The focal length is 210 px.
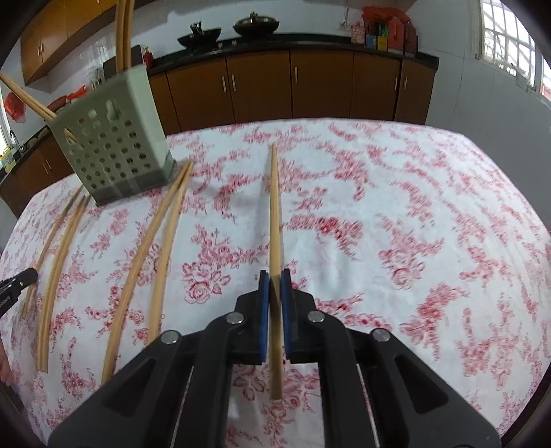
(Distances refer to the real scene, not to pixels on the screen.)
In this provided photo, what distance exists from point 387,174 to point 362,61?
4.243 feet

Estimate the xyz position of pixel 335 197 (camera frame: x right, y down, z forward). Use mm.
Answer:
(56, -26, 190)

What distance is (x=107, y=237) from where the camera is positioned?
0.17 meters

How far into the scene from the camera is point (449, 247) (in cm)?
14.1

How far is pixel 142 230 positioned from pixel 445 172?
374 millimetres

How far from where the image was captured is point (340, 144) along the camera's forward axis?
25.7cm

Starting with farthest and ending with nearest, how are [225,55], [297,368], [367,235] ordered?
1. [225,55]
2. [367,235]
3. [297,368]

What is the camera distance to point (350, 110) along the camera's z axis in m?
1.22

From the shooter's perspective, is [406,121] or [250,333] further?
[406,121]

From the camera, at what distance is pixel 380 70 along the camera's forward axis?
3.238ft

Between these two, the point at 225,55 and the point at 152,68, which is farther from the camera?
the point at 152,68

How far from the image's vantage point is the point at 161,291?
13.3 centimetres

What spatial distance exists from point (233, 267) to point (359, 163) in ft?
0.60

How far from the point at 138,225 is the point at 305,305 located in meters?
0.18

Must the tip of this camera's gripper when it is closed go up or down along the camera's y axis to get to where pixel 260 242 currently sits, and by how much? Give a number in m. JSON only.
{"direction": "up", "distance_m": 0.024}

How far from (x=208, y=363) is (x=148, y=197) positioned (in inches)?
8.31

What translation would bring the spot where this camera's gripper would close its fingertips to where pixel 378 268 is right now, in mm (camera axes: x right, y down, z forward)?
(74, -5, 8)

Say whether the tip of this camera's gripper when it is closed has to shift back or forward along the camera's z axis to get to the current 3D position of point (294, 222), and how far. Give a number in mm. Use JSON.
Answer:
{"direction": "forward", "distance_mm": 42}

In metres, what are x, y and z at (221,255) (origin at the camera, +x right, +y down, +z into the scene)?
(-0.040, 0.023, 0.154)

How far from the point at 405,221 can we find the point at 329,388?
0.544ft

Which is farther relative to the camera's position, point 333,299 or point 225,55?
point 225,55

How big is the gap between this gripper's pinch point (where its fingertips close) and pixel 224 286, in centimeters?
3.6

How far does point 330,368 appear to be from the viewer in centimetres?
4.9

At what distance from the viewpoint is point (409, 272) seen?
131 mm

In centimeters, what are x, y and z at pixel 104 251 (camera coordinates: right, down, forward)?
(-16.9, 2.7, 15.9)

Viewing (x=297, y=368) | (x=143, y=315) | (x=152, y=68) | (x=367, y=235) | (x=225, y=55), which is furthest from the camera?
(x=152, y=68)

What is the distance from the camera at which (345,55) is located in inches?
36.49
